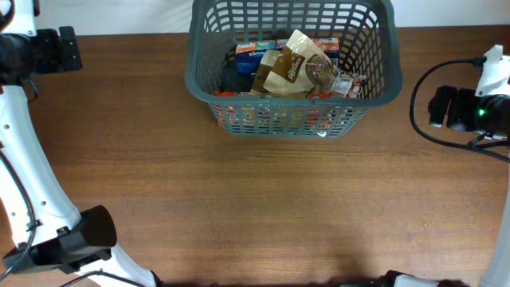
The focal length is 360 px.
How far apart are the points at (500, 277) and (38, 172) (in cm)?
52.7
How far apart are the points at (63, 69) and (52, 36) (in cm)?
5.1
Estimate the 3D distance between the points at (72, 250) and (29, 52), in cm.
28.4
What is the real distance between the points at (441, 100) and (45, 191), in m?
0.584
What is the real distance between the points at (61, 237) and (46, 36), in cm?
31.5
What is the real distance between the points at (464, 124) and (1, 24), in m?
0.682
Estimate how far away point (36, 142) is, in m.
0.438
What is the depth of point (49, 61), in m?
0.561
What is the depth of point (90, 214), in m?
0.475
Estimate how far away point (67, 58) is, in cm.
58.3
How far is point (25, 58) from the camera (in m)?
0.492
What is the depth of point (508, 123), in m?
0.422
